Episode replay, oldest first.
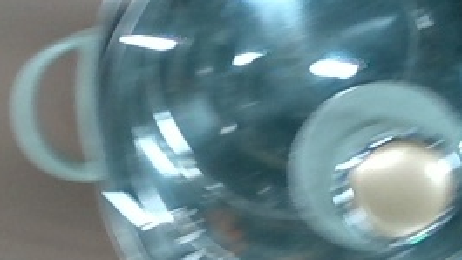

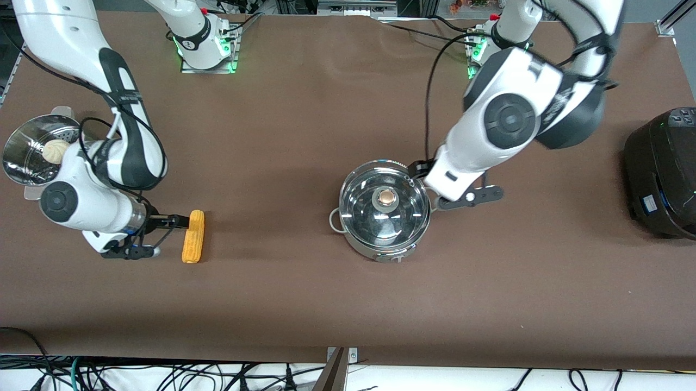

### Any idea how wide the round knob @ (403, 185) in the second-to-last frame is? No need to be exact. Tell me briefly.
About 34 mm.

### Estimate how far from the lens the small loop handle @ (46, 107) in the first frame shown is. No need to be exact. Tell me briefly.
About 442 mm from the camera.

